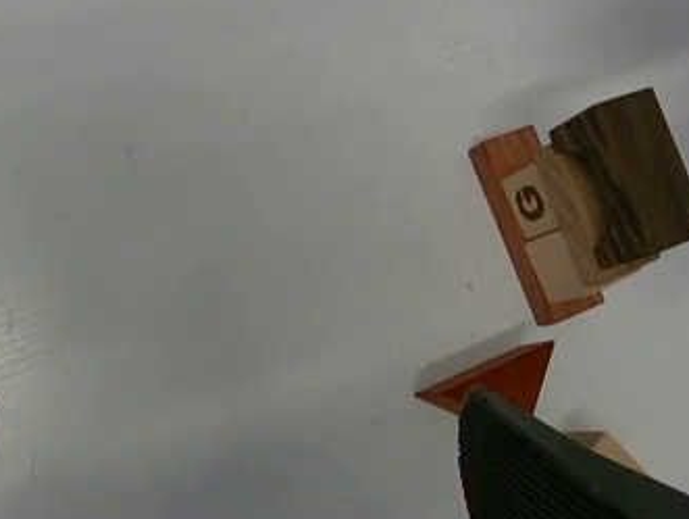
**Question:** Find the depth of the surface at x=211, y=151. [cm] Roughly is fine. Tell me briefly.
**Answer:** Measured from the camera, the surface at x=211, y=151 is 35cm away.

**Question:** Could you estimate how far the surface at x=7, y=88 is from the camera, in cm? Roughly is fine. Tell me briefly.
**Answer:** Along the camera's viewing axis, the surface at x=7, y=88 is 33cm out.

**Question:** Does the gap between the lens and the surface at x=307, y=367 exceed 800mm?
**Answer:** no

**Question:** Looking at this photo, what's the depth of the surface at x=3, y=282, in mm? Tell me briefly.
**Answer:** The z-distance from the camera to the surface at x=3, y=282 is 311mm.

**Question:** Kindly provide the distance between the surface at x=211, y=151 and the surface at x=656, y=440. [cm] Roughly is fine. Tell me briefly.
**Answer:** The actual distance between the surface at x=211, y=151 and the surface at x=656, y=440 is close to 25cm.

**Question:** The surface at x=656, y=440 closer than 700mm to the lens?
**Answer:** yes

